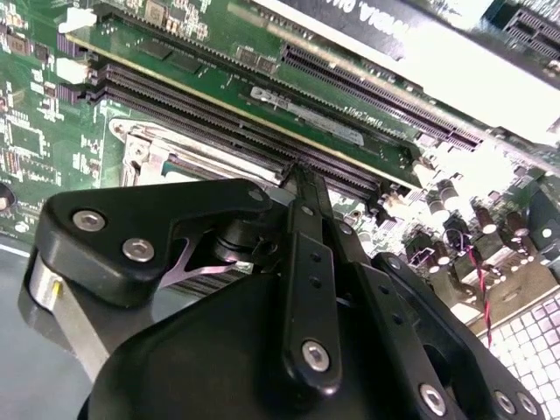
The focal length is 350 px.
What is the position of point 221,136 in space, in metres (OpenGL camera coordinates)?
(-0.026, 0.032, -0.158)

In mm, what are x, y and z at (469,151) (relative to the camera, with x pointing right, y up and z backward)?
(86, 25, -156)

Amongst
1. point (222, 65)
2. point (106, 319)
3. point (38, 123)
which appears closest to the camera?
point (106, 319)

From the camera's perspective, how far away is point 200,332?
6.5cm

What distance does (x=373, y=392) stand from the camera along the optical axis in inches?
2.71

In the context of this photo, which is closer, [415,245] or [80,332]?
[80,332]

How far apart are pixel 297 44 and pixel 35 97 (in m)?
0.152

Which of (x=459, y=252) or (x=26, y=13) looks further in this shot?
(x=459, y=252)

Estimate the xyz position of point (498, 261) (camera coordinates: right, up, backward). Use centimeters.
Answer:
(11.3, -2.8, -17.7)

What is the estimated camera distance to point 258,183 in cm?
17.1

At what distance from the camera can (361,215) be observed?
0.615 ft

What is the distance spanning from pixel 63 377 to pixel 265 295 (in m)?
0.177

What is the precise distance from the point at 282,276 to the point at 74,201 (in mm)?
49

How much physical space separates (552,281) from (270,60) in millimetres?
161

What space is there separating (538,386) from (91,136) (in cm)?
23.6

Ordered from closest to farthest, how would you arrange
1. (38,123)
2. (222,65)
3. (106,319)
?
(106,319), (222,65), (38,123)

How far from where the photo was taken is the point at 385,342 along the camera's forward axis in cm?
7.4

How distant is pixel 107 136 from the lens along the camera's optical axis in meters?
0.171

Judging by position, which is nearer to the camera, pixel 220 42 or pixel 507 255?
pixel 220 42

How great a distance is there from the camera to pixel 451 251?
0.195m

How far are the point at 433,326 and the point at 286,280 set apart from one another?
0.050 m

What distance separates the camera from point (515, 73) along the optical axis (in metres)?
0.068

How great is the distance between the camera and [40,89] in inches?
6.20
